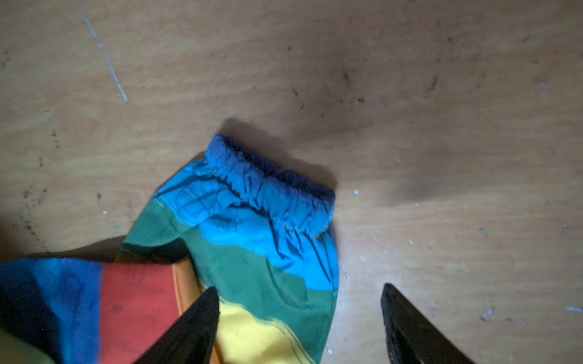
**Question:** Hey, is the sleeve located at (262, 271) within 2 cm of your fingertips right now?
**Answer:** no

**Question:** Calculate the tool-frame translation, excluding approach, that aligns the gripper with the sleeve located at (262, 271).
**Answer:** 2.1 cm to the left / 2.4 cm down

